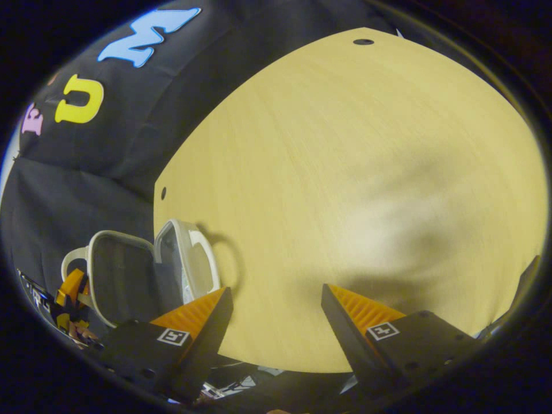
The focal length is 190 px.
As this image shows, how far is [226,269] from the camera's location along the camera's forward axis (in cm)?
31.7

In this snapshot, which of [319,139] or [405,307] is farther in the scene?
[319,139]

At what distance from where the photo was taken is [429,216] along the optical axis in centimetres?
14.3

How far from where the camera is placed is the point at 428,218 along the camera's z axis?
14.3 centimetres

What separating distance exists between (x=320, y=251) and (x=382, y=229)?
0.081 meters

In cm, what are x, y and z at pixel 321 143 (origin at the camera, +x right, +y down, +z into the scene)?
(6.4, -10.2, 24.3)

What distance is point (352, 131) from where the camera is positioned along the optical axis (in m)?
0.214

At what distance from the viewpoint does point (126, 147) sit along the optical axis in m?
0.653

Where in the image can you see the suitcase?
(134,271)

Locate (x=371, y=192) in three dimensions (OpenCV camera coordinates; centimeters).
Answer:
(10.9, -1.9, 19.0)

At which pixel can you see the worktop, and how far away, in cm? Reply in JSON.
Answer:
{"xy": [353, 189], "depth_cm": 20.4}

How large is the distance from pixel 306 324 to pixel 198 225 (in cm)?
33.5

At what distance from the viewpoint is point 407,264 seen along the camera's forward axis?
0.148m

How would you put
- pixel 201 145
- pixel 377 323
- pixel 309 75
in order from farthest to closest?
1. pixel 201 145
2. pixel 309 75
3. pixel 377 323

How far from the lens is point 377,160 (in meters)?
0.190

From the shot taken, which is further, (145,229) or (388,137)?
(145,229)

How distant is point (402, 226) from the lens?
161 mm

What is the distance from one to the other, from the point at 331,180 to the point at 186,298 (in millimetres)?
429

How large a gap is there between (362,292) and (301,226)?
0.405 feet
